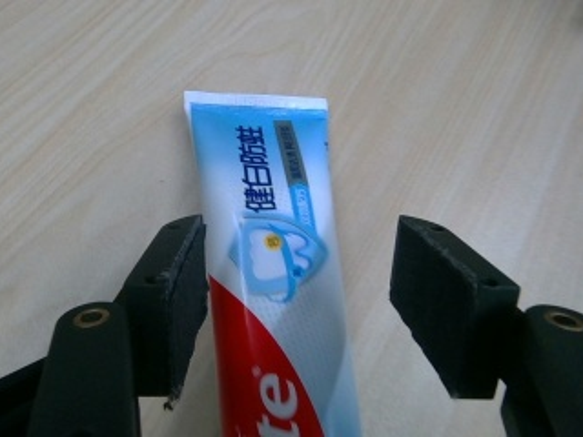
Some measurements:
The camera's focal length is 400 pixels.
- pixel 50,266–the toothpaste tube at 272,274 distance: 3.3 in
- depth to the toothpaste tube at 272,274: 4.8 in
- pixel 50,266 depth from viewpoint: 5.4 in
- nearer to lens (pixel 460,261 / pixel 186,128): pixel 460,261
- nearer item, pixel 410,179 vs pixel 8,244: pixel 8,244
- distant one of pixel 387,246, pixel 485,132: pixel 485,132
